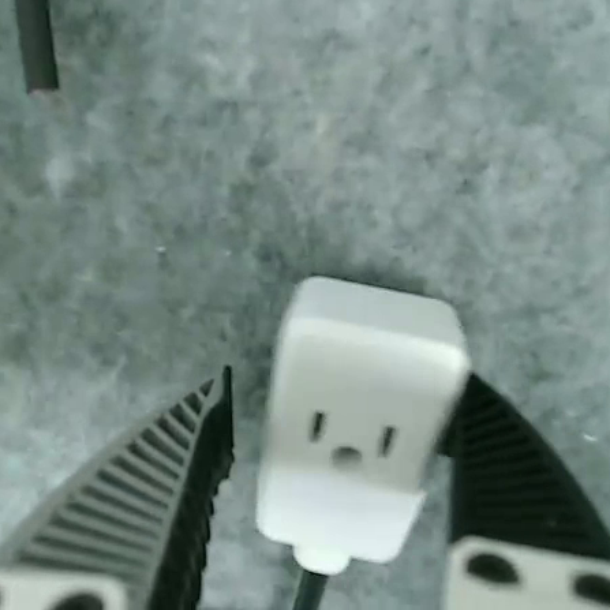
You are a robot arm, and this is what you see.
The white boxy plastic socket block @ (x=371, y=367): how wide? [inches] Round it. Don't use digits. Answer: One inch.
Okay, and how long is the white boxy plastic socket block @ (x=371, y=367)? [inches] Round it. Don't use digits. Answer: Two inches.
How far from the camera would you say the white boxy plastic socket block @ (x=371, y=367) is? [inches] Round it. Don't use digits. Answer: Four inches.
